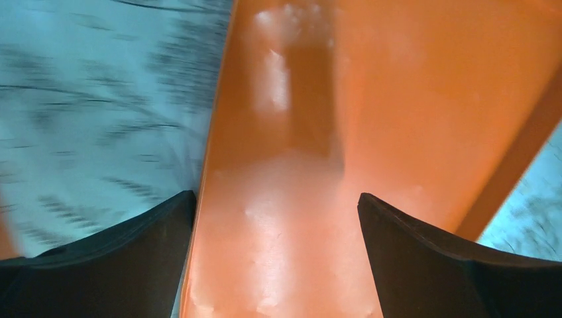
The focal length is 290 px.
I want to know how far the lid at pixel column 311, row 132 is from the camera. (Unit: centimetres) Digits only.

15.0

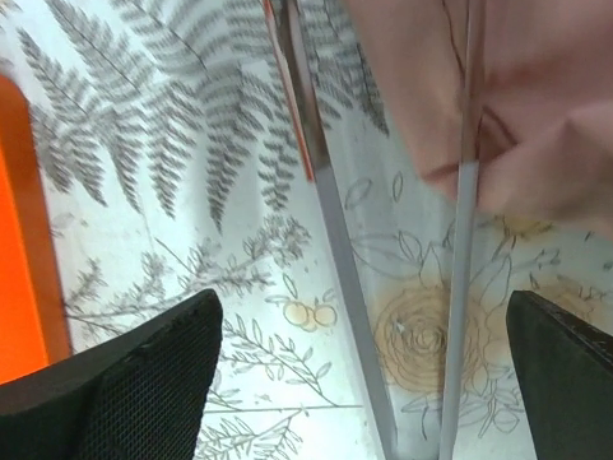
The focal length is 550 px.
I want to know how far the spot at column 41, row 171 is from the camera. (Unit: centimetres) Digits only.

20.8

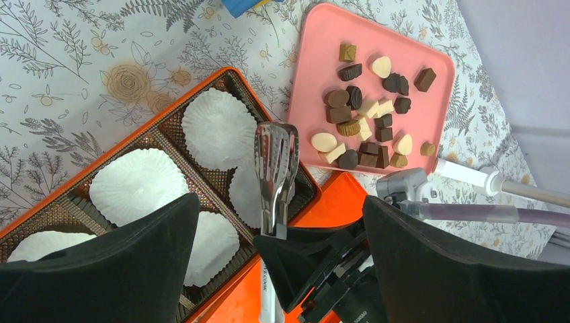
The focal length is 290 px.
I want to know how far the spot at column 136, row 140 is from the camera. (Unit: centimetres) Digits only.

28.1

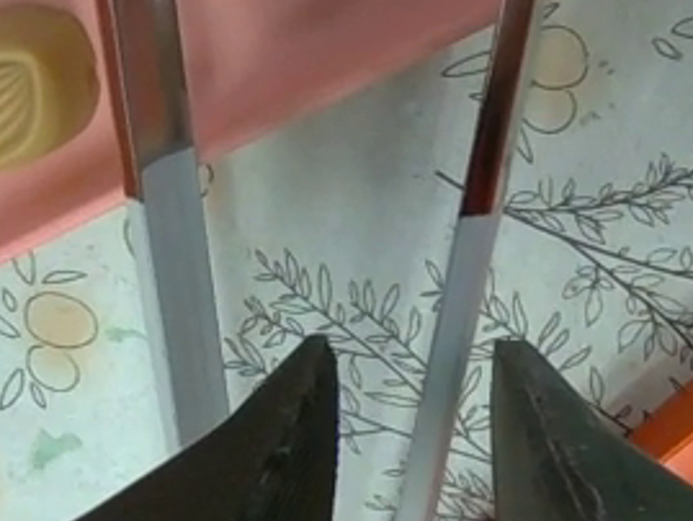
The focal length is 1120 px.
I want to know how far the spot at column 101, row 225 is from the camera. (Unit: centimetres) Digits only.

18.6

